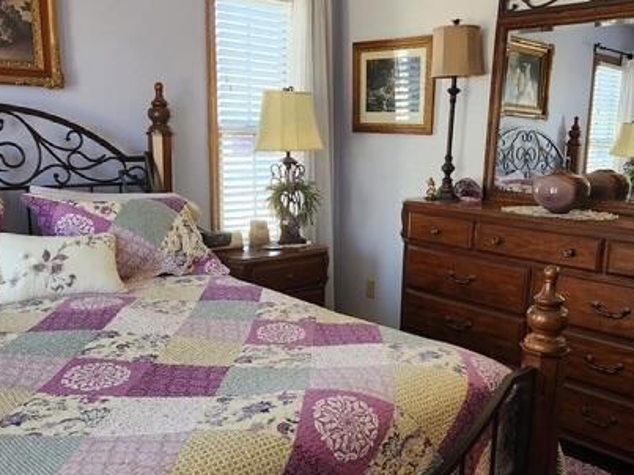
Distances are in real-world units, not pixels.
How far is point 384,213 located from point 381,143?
0.41 m

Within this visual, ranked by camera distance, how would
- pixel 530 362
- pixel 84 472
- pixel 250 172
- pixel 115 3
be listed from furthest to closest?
pixel 250 172, pixel 115 3, pixel 530 362, pixel 84 472

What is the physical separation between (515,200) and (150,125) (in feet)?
6.13

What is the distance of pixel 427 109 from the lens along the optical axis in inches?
146

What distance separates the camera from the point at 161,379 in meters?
1.60

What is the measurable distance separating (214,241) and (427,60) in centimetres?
154

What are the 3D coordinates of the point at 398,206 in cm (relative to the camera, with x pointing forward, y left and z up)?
(392, -49, 18)

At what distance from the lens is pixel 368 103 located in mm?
4006

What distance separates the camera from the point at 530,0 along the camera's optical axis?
318 cm

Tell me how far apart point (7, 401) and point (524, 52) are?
2.77m

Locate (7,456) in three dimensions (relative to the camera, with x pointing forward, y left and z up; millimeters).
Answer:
(1200, 567, -402)

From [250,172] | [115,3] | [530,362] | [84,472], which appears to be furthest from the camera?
[250,172]

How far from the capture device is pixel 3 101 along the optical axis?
9.61 ft

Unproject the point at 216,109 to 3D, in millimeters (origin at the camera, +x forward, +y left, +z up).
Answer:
(3600, 538, 684)

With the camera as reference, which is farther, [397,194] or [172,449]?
[397,194]

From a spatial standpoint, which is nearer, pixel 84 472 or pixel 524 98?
pixel 84 472

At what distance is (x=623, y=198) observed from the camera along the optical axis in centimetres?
290

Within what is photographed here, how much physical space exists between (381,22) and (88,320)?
261 centimetres

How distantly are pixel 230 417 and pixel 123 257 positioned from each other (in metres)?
1.36

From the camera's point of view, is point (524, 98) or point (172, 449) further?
point (524, 98)

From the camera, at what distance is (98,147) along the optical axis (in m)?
3.22

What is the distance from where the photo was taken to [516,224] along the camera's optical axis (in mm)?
2850

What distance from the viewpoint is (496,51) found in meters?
3.33
